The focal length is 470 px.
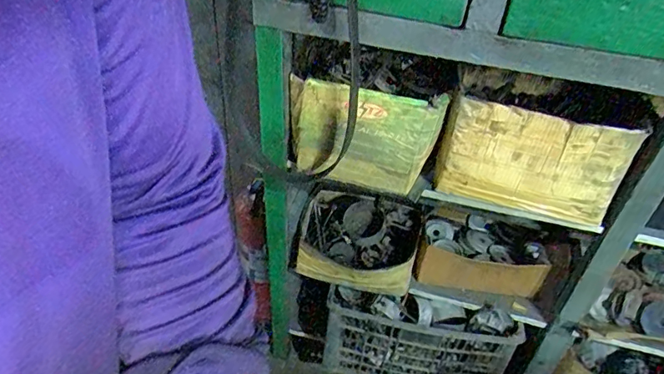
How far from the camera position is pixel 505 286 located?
3.192 ft

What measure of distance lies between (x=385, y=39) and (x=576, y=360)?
0.838m

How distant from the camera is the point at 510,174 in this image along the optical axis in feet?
2.540

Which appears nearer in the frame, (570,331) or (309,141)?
(309,141)

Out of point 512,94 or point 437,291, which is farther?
point 437,291

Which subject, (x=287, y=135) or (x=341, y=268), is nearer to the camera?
(x=287, y=135)

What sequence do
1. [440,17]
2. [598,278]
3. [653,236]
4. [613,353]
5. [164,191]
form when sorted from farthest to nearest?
[613,353] → [598,278] → [653,236] → [440,17] → [164,191]

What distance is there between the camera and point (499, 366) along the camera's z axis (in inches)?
40.68

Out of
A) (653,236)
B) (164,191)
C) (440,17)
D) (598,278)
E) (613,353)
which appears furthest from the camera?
(613,353)

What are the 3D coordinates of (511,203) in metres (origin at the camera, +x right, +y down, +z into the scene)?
(0.306, 0.028, 0.804)

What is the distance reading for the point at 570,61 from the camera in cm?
63.0

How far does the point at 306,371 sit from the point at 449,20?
1046 millimetres

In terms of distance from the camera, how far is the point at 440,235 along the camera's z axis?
1.068 metres

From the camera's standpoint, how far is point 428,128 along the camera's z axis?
749mm

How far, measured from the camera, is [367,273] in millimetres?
927

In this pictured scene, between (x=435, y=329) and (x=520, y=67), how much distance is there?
554 mm

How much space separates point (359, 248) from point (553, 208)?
0.393 meters

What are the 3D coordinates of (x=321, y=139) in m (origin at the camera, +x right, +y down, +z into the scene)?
(-0.018, -0.081, 0.810)

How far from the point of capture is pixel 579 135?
701mm

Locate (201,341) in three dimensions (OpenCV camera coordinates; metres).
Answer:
(-0.083, 0.097, 0.300)

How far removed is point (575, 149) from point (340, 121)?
0.362 m

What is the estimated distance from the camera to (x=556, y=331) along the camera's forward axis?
3.216ft

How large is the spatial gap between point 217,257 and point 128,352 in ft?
0.260
